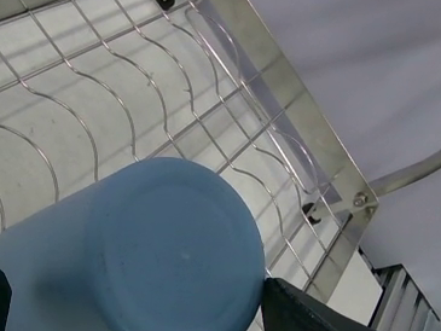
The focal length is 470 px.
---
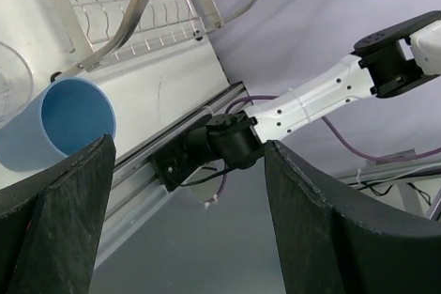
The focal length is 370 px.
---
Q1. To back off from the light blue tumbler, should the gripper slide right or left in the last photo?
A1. right

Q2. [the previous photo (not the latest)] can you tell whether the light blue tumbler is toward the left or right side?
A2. left

